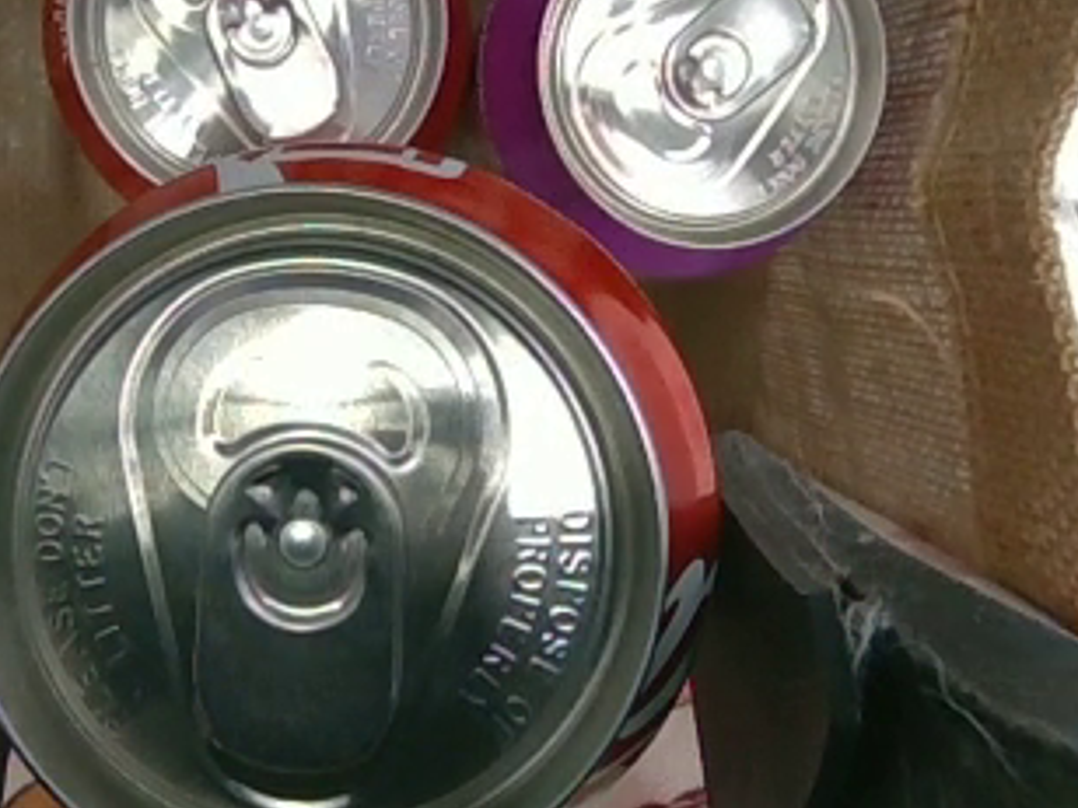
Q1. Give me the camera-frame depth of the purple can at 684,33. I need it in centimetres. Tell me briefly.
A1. About 20.4 centimeters.

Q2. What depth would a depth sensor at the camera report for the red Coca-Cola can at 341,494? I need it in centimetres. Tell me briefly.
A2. 10.2 centimeters, roughly.

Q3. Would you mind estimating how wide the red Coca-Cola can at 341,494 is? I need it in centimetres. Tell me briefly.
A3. Around 6.0 centimeters across.

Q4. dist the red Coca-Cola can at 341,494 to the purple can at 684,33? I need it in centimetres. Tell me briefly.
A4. About 12.3 centimeters, straight-line.

